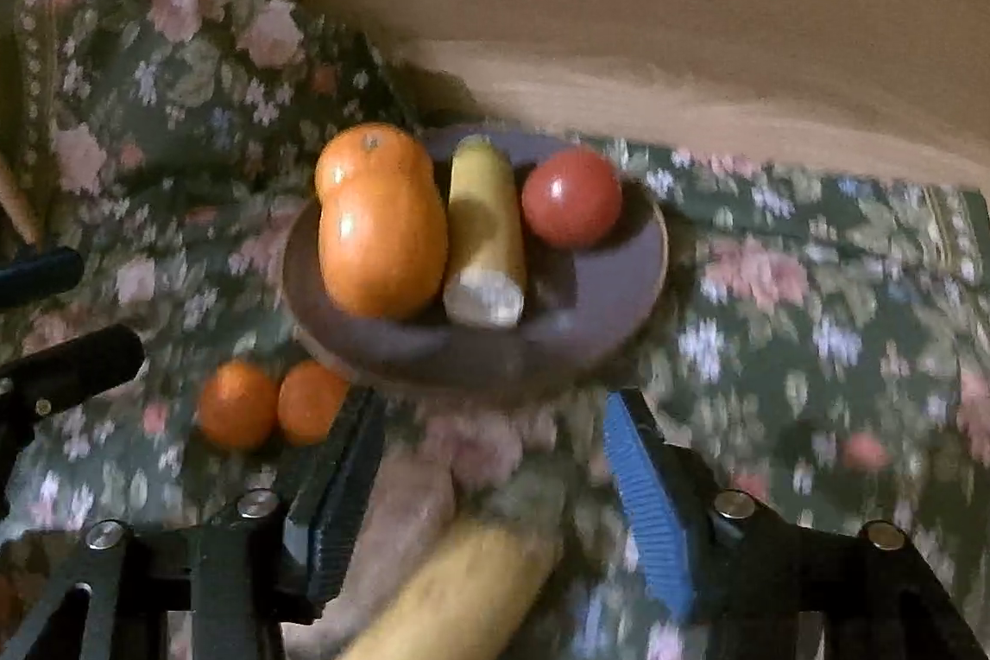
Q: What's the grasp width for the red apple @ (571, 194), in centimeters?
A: 5 centimeters
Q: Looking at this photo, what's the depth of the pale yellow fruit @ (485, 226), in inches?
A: 9 inches
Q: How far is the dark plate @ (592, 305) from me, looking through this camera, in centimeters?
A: 24 centimeters
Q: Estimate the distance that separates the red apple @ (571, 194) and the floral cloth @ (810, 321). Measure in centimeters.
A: 14 centimeters
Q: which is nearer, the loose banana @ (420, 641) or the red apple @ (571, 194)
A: the loose banana
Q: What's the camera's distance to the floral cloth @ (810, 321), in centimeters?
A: 23 centimeters
